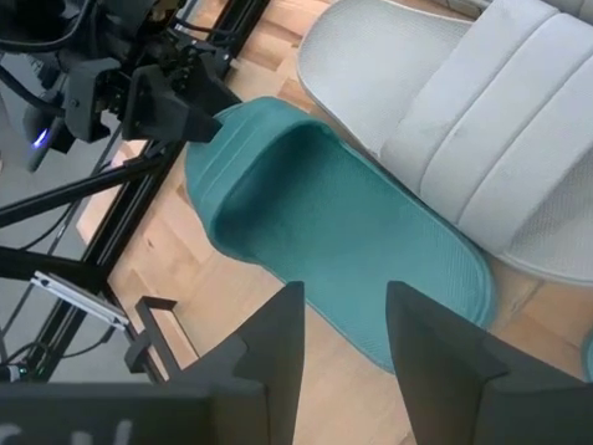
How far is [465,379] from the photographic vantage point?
0.063 meters

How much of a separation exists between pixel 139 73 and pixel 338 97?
0.142m

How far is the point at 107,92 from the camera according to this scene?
0.955 ft

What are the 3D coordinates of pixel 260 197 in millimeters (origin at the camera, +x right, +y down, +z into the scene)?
(-23, -17, 270)

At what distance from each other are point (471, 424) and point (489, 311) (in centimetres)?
13.9

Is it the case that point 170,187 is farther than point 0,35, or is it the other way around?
point 170,187

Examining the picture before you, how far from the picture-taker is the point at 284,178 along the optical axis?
0.269 meters

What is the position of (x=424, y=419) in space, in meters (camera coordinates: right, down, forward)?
(0.026, 0.040, 0.080)

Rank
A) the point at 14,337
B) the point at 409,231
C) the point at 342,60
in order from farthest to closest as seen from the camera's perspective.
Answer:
the point at 14,337
the point at 342,60
the point at 409,231

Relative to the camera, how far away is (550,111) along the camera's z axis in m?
0.161

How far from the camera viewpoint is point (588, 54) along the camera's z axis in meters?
0.157

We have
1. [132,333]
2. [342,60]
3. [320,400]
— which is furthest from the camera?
[132,333]

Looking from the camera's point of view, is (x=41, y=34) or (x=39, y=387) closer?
(x=39, y=387)

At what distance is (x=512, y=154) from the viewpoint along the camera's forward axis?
0.168m

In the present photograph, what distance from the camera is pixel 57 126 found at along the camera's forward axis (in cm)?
86.9

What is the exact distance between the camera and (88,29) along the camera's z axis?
0.987ft

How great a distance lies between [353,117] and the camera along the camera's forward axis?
0.251 metres

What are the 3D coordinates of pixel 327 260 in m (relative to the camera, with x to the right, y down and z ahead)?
(0.018, 0.022, 0.239)

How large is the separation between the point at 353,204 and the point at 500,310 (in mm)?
97

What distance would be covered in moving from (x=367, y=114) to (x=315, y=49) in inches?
2.89

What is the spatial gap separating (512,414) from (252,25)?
689mm

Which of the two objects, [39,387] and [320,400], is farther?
[320,400]

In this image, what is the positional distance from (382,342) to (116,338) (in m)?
0.568
